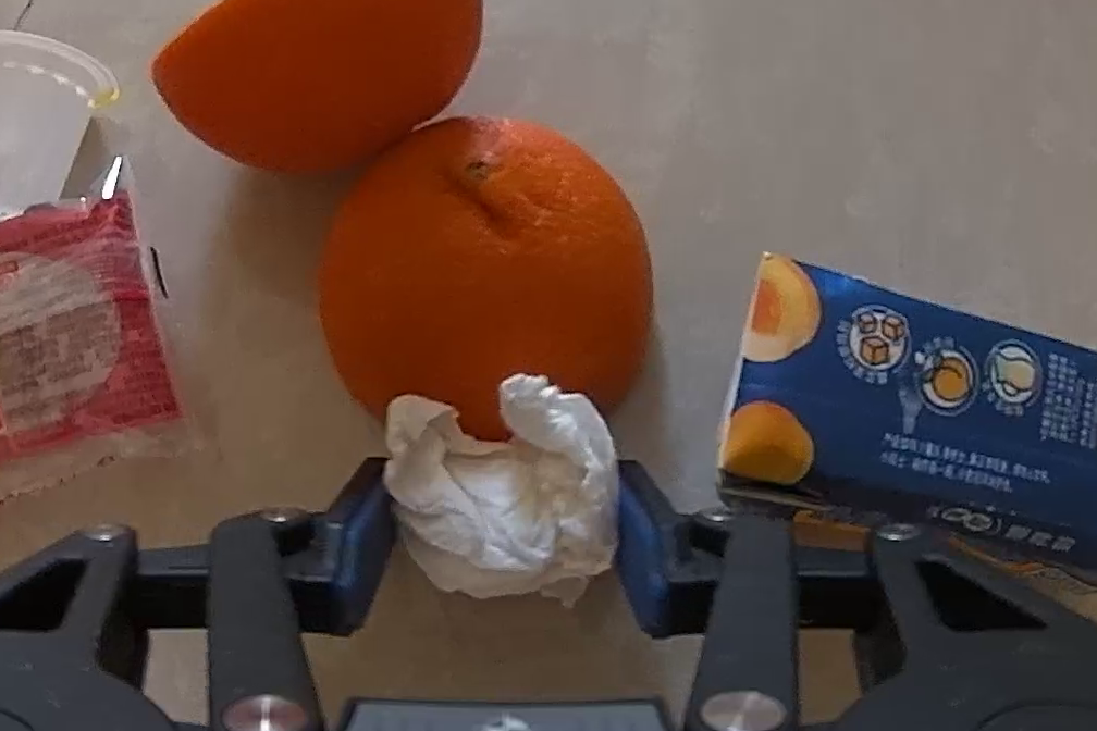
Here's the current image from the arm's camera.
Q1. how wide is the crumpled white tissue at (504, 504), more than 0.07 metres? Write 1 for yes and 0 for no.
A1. 0

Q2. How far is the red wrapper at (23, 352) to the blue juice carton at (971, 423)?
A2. 0.185 metres.

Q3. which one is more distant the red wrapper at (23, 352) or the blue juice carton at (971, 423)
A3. The red wrapper.

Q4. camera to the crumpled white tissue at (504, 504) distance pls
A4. 0.132 metres.

